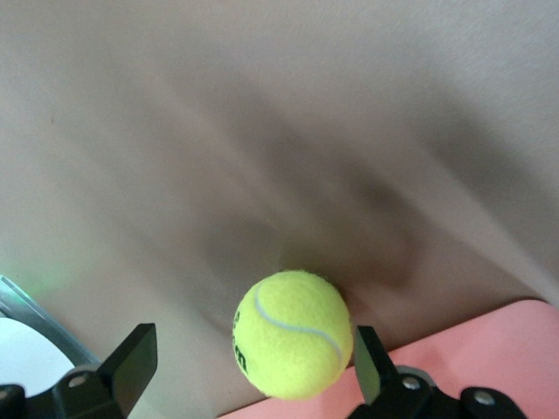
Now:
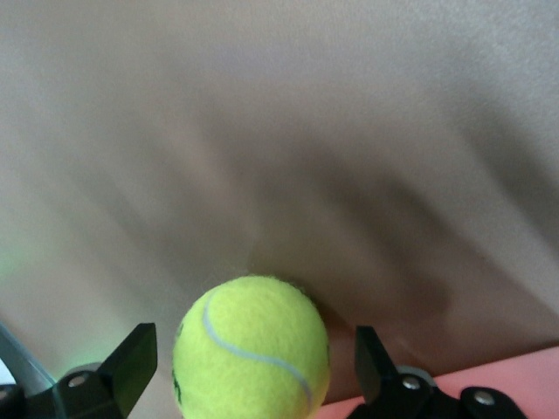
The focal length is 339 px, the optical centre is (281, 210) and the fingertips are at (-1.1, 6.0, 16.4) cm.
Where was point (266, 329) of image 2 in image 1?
[304, 308]
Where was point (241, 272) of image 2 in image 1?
[276, 268]
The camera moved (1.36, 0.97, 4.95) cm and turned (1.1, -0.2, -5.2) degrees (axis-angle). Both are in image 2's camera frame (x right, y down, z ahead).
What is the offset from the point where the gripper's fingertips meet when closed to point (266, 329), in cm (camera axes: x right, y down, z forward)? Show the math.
Same point in image 1: (304, 308)
Lens distortion: small
Corrected for the turn = (304, 308) rotated by (-1.1, 0.2, 5.2) degrees = (296, 317)
Disparity in x = 296 - 266 = 30 px
Pixels from centre = 296 - 281 = 15 px
Depth = (focal length * move right - pixels from centre * move ahead) / disparity = (339 * 1.36 - 15 * 4.95) / 30 = (461.04 - 74.25) / 30 = 386.79 / 30 = 12.9 cm
Right of the camera = (x - centre x) * depth / focal length = (266 - 281) * 12.9 / 339 = -0.6 cm
Down from the camera = (y - centre y) * depth / focal length = (329 - 210) * 12.9 / 339 = 4.5 cm
Offset = (right, down, depth) - fingertips = (-0.6, 4.5, 12.9) - (-1.1, 6.0, 16.4) = (0.5, -1.5, -3.5) cm
Is that point where the fingertips would close? no
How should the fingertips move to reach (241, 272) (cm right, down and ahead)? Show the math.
Same point in image 1: (276, 268)
Lens distortion: small
Corrected for the turn = (276, 268) rotated by (-1.1, 0.2, 5.2) degrees = (272, 274)
Disparity in x = 272 - 241 = 31 px
Pixels from centre = 272 - 281 = -9 px
Depth = (focal length * move right - pixels from centre * move ahead) / disparity = (339 * 1.36 - (-9) * 4.95) / 31 = (461.04 - (-44.55)) / 31 = 505.59 / 31 = 16.3 cm
Right of the camera = (x - centre x) * depth / focal length = (241 - 281) * 16.3 / 339 = -1.9 cm
Down from the camera = (y - centre y) * depth / focal length = (272 - 210) * 16.3 / 339 = 3.0 cm
Offset = (right, down, depth) - fingertips = (-1.9, 3.0, 16.3) - (-1.1, 6.0, 16.4) = (-0.8, -3.0, -0.1) cm
Is that point where the fingertips would close? no
